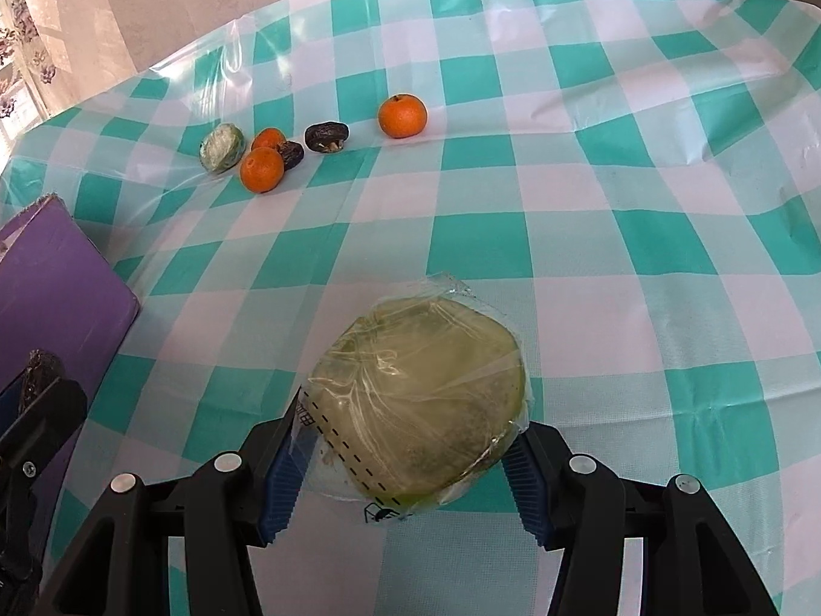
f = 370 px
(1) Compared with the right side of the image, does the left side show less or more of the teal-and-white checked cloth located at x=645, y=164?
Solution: less
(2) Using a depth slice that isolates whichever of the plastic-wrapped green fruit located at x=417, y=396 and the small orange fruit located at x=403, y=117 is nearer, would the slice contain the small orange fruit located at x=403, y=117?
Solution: no
